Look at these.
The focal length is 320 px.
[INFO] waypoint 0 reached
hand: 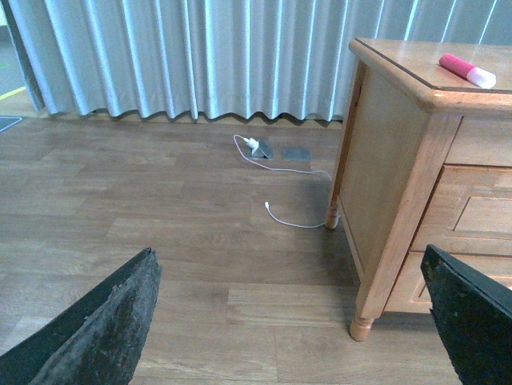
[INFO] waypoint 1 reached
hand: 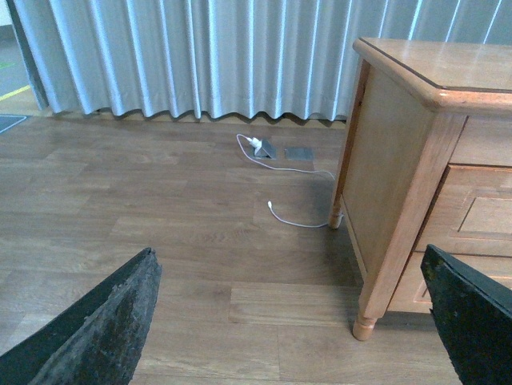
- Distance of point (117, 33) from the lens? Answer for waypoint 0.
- It's roughly 142.8 centimetres from the lens.
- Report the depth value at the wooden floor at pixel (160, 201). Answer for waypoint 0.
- Close to 107.3 centimetres.
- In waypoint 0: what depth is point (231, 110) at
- Looks like 168.7 centimetres.
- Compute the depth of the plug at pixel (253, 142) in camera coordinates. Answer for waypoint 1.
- Estimated at 142.6 centimetres.
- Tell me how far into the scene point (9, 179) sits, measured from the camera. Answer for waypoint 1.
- About 114.5 centimetres from the camera.
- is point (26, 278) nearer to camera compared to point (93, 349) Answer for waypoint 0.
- nope
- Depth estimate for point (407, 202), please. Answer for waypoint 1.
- Approximately 44.4 centimetres.
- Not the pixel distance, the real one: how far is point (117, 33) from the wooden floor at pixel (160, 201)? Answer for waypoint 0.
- Just about 88.7 centimetres.
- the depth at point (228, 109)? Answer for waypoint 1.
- It's about 169.6 centimetres away.
